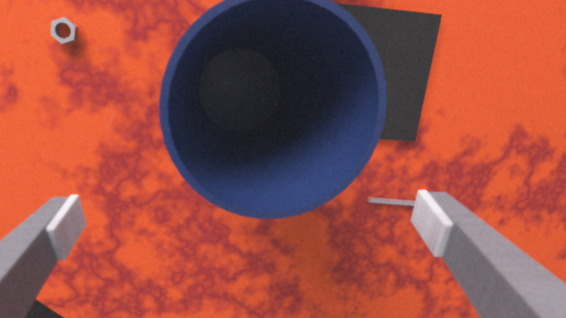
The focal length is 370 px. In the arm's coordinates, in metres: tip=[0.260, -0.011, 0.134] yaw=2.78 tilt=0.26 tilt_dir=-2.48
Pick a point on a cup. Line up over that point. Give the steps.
Cup: pixel (272, 102)
Spot straight below the gripper: (218, 130)
Error right in the picture ≈ 0.037 m
Error up in the picture ≈ 0.014 m
Picture right, in the arm's axes = (cos(yaw), sin(yaw)) = (cos(2.78), sin(2.78)) = (-0.935, 0.354)
Picture up, in the arm's axes = (-sin(yaw), cos(yaw)) = (-0.354, -0.935)
Move = error right × picture right + error up × picture up = 0.037 × (-0.935, 0.354) + 0.014 × (-0.354, -0.935) = (-0.040, 0.000) m
New position = tip + move = (0.260, -0.011) + (-0.040, 0.000) = (0.220, -0.011) m
Length of the move = √((-0.040)² + 0.000²) = 0.040 m
Lined up before the move (within 0.02 m)? 0.040 ≥ 0.02, so no
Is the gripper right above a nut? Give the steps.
Nut: pixel (55, 31)
Spot straight below the gripper: (218, 130)
Error right in the picture ≈ -0.089 m
Error up in the picture ≈ 0.059 m
Picture right, in the arm's axes = (cos(yaw), sin(yaw)) = (cos(2.78), sin(2.78)) = (-0.935, 0.354)
Picture up, in the arm's axes = (-sin(yaw), cos(yaw)) = (-0.354, -0.935)
Move = error right × picture right + error up × picture up = -0.089 × (-0.935, 0.354) + 0.059 × (-0.354, -0.935) = (0.062, -0.087) m
New position = tip + move = (0.260, -0.011) + (0.062, -0.087) = (0.322, -0.098) m
Length of the move = √(0.062² + (-0.087)²) = 0.107 m
Lined up (within 0.02 m)? 0.107 ≥ 0.02, so no
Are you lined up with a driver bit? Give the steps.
Driver bit: pixel (391, 201)
Spot straight below the gripper: (218, 130)
Error right in the picture ≈ 0.126 m
Error up in the picture ≈ -0.061 m
Picture right, in the arm's axes = (cos(yaw), sin(yaw)) = (cos(2.78), sin(2.78)) = (-0.935, 0.354)
Picture up, in the arm's axes = (-sin(yaw), cos(yaw)) = (-0.354, -0.935)
Move = error right × picture right + error up × picture up = 0.126 × (-0.935, 0.354) + (-0.061) × (-0.354, -0.935) = (-0.096, 0.102) m
New position = tip + move = (0.260, -0.011) + (-0.096, 0.102) = (0.164, 0.091) m
Length of the move = √((-0.096)² + 0.102²) = 0.140 m
Lined up (within 0.02 m)? 0.140 ≥ 0.02, so no
